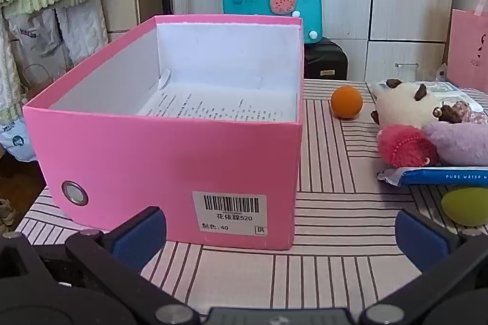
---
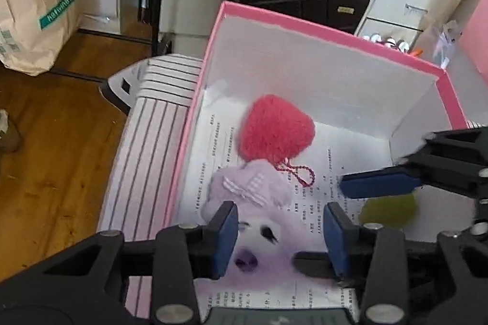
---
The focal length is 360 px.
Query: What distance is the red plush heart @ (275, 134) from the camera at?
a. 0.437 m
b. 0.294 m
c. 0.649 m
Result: b
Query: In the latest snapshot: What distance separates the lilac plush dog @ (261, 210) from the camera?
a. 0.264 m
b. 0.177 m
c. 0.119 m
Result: a
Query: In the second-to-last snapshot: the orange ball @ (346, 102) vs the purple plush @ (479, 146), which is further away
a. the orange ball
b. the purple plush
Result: a
